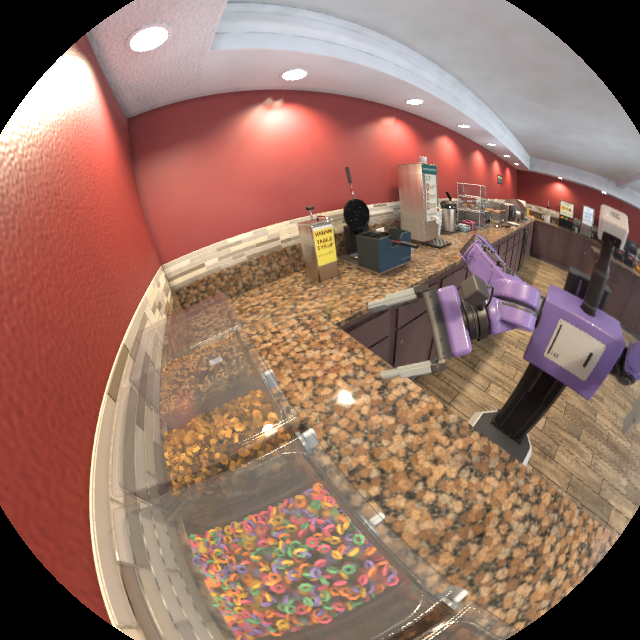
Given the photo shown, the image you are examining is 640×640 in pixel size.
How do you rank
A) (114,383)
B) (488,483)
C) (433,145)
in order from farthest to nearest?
(433,145) > (488,483) > (114,383)

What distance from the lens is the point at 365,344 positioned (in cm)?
101.0

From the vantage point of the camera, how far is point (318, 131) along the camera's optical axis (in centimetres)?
100.8

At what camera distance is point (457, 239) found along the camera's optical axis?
1.593 metres

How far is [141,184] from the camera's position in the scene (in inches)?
26.77

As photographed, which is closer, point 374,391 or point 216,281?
point 374,391

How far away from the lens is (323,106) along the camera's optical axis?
930 millimetres

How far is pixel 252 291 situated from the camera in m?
1.205

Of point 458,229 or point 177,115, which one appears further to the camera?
point 458,229

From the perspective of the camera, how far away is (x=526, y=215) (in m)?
2.881

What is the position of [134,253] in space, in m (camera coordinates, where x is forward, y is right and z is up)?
(0.536, -0.614, 0.220)

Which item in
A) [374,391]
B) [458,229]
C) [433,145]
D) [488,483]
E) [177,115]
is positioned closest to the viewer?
[488,483]

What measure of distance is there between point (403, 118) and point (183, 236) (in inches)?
73.87

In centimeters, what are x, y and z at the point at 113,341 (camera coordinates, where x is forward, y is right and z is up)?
(28.4, -37.9, -3.9)

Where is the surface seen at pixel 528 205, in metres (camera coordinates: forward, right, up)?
(3.249, 5.159, 2.833)

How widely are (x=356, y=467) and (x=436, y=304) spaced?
1.155ft

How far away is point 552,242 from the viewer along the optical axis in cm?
277.9

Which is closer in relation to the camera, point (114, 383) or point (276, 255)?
point (114, 383)

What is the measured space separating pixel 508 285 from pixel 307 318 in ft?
2.401

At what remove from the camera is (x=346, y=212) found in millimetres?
1196

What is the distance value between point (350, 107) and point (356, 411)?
1.723 metres

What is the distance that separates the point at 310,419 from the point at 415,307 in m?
0.878

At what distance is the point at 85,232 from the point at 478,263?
785mm
